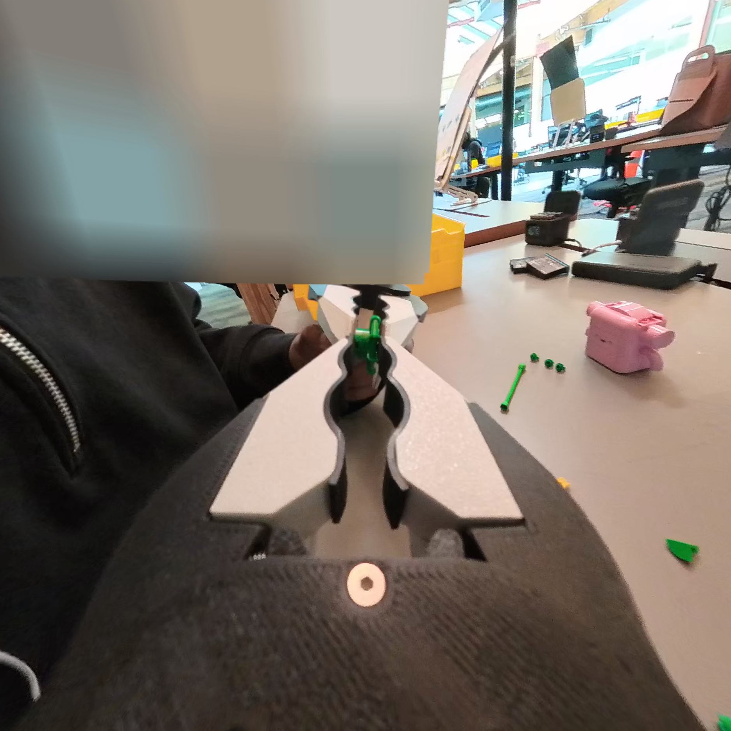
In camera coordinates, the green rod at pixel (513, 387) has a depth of 28.6 centimetres.
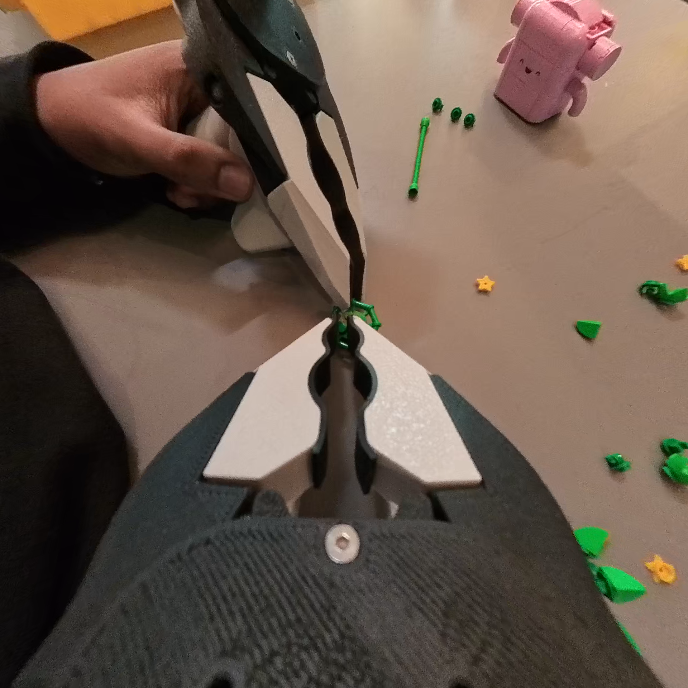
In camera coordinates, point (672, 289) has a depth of 16.4 centimetres.
